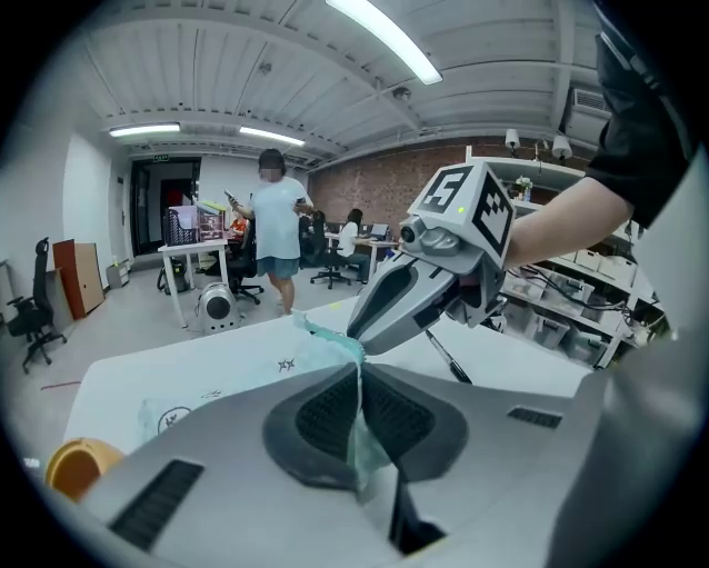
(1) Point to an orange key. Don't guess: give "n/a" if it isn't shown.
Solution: n/a
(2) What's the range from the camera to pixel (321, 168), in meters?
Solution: 3.97 m.
